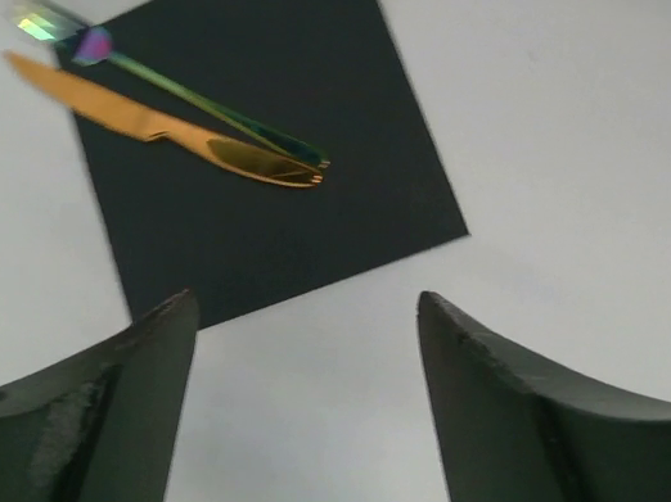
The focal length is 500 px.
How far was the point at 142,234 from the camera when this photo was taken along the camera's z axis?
298mm

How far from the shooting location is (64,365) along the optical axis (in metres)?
0.09

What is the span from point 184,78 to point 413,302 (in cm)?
19.0

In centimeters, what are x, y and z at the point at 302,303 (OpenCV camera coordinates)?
(-1.9, 3.0, 28.6)

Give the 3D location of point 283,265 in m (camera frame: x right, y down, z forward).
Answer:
(-0.030, 0.008, 0.288)

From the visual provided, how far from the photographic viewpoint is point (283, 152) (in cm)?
29.0

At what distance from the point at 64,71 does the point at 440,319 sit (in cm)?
29.7

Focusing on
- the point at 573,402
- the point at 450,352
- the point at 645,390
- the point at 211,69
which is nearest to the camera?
the point at 573,402

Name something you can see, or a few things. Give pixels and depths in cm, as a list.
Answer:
- napkin [296, 68]: 29.3 cm

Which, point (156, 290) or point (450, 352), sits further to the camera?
point (156, 290)

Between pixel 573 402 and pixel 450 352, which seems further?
pixel 450 352

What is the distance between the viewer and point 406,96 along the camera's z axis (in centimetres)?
28.6

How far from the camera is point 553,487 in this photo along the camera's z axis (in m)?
0.07

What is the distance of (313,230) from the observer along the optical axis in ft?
0.94

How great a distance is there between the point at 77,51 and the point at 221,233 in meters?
0.15

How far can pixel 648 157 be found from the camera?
0.898 feet

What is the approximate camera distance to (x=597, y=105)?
0.28 meters

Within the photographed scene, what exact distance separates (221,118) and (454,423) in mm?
233
